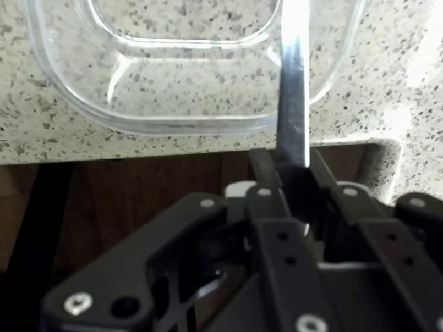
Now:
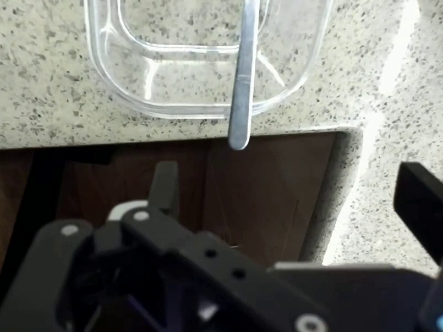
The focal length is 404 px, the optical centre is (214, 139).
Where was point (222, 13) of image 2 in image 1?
[223, 0]
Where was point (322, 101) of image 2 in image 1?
[351, 109]
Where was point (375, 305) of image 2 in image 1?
on the gripper
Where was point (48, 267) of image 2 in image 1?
on the gripper
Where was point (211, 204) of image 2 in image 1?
hidden
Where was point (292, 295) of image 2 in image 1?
on the gripper
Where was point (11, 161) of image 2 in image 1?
hidden
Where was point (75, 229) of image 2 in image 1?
on the gripper
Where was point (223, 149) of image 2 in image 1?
hidden
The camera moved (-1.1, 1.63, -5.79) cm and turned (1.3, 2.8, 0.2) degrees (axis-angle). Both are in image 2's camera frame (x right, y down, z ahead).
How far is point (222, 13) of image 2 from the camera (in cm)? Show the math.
Same point in image 1: (223, 0)
Lens distortion: small
Corrected for the turn = (223, 0) rotated by (-1.3, -2.8, -0.2) degrees = (203, 10)
Disparity in x = 203 - 222 = -19 px
Pixels from centre = 203 - 214 = -11 px
Depth = (focal length * move right - pixels from centre * move ahead) / disparity = (404 * (-1.1) - (-11) * (-5.79)) / (-19) = (-444.4 - 63.69) / (-19) = -508.09 / (-19) = 26.7 cm
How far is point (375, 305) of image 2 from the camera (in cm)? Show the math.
Same point in image 1: it moves with the camera, so can't triangulate
Estimated depth ~ 8.4 cm
